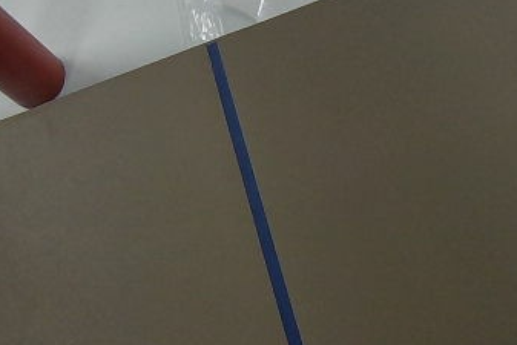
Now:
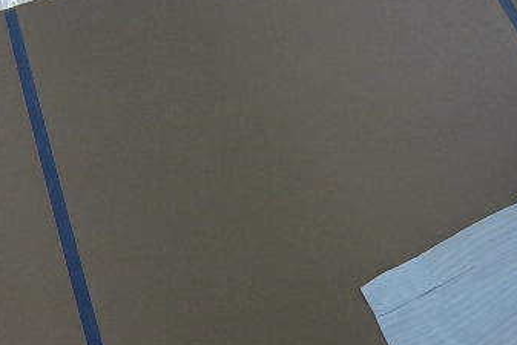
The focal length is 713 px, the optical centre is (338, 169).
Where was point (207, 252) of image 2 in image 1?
[418, 299]
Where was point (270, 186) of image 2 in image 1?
[482, 229]
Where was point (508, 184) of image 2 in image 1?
out of view
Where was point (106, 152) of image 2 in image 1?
[311, 190]
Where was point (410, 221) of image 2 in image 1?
out of view
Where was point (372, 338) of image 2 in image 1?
out of view
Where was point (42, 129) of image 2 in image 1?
[247, 166]
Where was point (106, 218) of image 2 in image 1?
[314, 260]
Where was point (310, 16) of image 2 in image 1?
out of view
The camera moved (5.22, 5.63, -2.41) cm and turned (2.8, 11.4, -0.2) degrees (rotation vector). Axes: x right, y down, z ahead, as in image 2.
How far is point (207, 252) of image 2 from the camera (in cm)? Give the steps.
In image 1: (418, 299)
Lens distortion: small
Without the rotation = (418, 299) rotated by (-2.8, -11.4, 0.2) degrees = (275, 335)
Parallax in y = 335 - 252 = 83 px
Pixels from centre = 335 - 169 = 166 px
Depth = (focal length * move down - pixels from centre * move ahead) / parallax = (713 * 5.63 - 166 * (-2.41)) / 83 = (4014.19 - (-400.06)) / 83 = 4414.25 / 83 = 53.2 cm
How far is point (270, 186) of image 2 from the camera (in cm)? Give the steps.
In image 1: (482, 229)
Lens distortion: small
Without the rotation = (482, 229) rotated by (-2.8, -11.4, 0.2) degrees = (338, 263)
Parallax in y = 263 - 186 = 77 px
Pixels from centre = 263 - 169 = 94 px
Depth = (focal length * move down - pixels from centre * move ahead) / parallax = (713 * 5.63 - 94 * (-2.41)) / 77 = (4014.19 - (-226.54)) / 77 = 4240.73 / 77 = 55.1 cm
